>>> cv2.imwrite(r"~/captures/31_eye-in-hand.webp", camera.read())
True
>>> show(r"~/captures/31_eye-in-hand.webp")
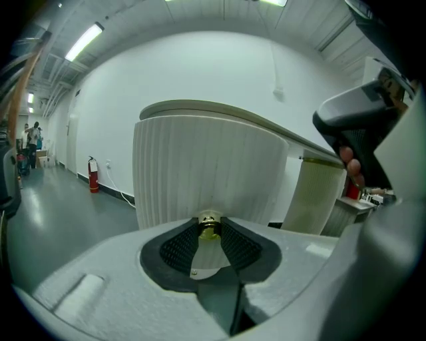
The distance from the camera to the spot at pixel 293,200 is 0.58 m.
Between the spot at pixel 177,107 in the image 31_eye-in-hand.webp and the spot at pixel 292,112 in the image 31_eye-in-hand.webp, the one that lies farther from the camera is the spot at pixel 292,112 in the image 31_eye-in-hand.webp.
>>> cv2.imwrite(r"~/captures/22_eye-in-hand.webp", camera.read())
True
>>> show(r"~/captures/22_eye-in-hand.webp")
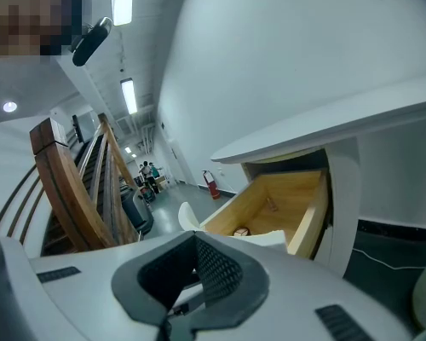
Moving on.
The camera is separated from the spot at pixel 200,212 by 1.88 m.
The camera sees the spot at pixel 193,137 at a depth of 1.92 m.
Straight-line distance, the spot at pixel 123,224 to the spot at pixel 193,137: 1.51 m.
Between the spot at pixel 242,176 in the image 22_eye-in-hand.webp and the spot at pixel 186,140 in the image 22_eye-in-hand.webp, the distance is 1.23 m.
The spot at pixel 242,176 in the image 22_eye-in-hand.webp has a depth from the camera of 1.40 m.
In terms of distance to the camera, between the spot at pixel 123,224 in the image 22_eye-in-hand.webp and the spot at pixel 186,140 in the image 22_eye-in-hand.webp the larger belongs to the spot at pixel 186,140 in the image 22_eye-in-hand.webp.
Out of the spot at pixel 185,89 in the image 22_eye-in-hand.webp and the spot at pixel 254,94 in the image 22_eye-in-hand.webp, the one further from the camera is the spot at pixel 185,89 in the image 22_eye-in-hand.webp.
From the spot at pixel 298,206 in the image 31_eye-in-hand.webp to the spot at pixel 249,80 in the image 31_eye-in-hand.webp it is 1.08 m.
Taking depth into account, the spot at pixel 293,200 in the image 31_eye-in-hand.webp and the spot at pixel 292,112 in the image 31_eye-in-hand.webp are 0.78 m apart.
